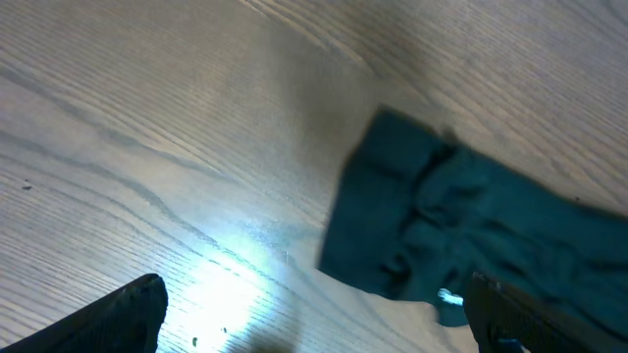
Sideways distance, fingertips to the black fabric at pixel [442, 217]?
Answer:
14.5 centimeters right.
Tool tip moves 10 centimeters along its heading. Still short of the black fabric at pixel [442, 217] afterwards? Answer yes or no.
Answer:
Yes.
